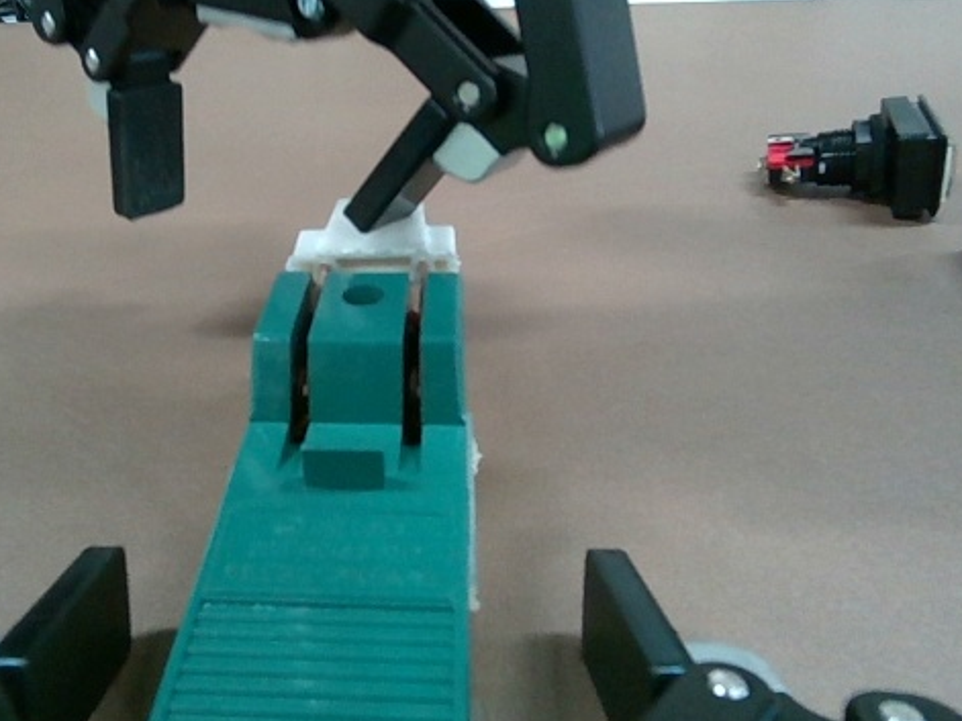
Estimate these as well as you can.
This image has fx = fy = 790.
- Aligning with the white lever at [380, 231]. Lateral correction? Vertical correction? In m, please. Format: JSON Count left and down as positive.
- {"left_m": -0.004, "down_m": -0.075}
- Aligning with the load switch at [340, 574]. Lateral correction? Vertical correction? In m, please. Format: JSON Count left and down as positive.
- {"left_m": 0.000, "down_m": -0.022}
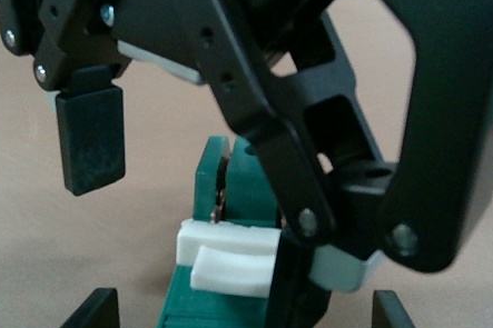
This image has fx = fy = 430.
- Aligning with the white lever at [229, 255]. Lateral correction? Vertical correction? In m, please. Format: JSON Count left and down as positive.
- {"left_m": 0.002, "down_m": -0.037}
